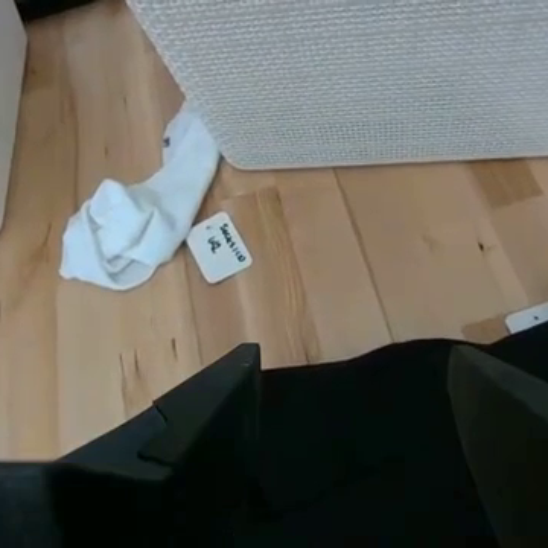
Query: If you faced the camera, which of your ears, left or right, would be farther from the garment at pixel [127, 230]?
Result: Left.
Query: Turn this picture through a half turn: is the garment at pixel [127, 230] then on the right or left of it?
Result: Right.
